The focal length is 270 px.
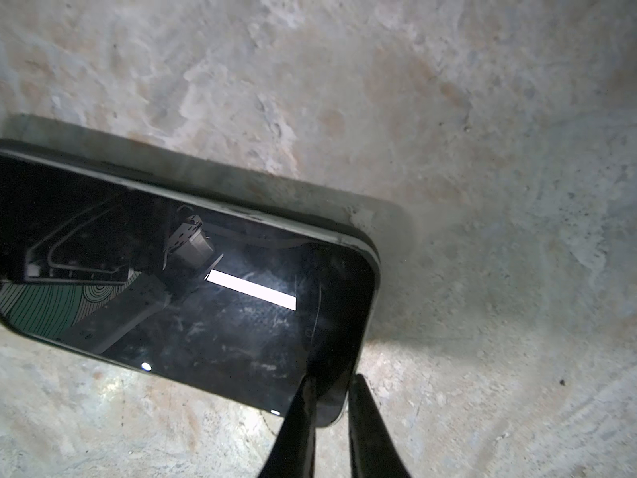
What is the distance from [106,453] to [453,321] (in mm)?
186

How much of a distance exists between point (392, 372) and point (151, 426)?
122 mm

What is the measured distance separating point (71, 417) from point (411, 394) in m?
0.169

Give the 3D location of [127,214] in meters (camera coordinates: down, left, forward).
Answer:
(-0.008, 0.069, 0.101)

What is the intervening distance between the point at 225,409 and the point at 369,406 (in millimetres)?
85

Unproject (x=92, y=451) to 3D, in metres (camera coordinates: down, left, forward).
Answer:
(0.104, 0.118, 0.149)

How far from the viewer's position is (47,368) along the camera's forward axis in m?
0.136

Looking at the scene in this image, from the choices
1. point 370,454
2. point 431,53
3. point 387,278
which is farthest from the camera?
point 387,278

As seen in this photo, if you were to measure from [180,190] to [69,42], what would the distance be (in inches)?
2.23

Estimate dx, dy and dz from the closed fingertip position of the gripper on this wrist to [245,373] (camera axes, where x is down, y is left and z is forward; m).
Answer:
(0.003, 0.033, 0.019)

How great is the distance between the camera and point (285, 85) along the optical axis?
8.7 cm

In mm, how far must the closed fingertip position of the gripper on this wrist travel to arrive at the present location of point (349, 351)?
15

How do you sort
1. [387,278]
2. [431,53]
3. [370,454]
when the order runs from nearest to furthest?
[370,454], [431,53], [387,278]

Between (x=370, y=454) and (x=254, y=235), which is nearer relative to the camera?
(x=370, y=454)

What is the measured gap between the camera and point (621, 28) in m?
0.071

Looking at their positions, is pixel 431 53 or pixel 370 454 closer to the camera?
pixel 370 454

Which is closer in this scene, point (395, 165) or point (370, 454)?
point (370, 454)

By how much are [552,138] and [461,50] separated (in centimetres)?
3.8

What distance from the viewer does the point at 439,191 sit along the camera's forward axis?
0.293 feet

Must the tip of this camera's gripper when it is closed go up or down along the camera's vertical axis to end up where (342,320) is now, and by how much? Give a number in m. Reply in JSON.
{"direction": "up", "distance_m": 0.021}

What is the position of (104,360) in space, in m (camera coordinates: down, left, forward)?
(0.050, 0.094, 0.123)

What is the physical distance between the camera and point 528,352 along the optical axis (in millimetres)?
100

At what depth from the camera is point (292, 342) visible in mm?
106

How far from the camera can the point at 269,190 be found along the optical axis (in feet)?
0.320

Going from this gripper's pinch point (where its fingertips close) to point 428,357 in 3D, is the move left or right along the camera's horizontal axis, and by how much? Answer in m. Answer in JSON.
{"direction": "right", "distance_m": 0.041}

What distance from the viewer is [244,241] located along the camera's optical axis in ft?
0.318

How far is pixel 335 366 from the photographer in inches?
4.21
